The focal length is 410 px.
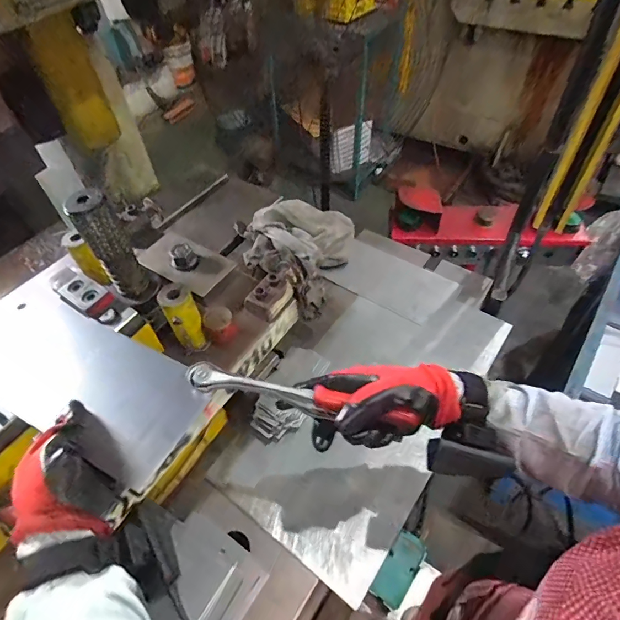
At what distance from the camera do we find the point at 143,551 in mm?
316

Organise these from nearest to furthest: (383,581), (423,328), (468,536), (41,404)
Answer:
(41,404) < (423,328) < (383,581) < (468,536)

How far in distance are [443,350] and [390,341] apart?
93 mm

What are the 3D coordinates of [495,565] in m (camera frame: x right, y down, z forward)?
(0.201, 0.276, 0.447)

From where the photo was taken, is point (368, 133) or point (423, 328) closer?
point (423, 328)

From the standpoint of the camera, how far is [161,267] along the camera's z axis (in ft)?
2.106

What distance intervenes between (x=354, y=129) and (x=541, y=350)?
1.502m

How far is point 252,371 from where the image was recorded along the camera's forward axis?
59.3 cm

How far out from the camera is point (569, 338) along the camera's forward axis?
189.0cm

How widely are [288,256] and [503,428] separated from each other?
0.551 m

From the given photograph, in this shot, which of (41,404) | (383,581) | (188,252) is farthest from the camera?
(383,581)

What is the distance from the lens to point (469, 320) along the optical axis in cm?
73.1

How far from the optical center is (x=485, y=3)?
2002mm

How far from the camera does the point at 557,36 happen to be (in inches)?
81.49

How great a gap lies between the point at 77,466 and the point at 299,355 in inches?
14.00

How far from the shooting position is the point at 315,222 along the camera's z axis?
88.2 cm

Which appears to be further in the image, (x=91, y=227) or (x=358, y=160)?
(x=358, y=160)

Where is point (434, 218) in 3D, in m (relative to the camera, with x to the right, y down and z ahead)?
(0.367, -0.270, 1.213)

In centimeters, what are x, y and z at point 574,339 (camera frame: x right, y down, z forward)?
(120.8, 13.5, 188.5)

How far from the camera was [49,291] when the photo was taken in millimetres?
538

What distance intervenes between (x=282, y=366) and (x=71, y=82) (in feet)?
1.432

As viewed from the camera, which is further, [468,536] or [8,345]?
[468,536]

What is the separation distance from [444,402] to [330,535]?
27.9cm
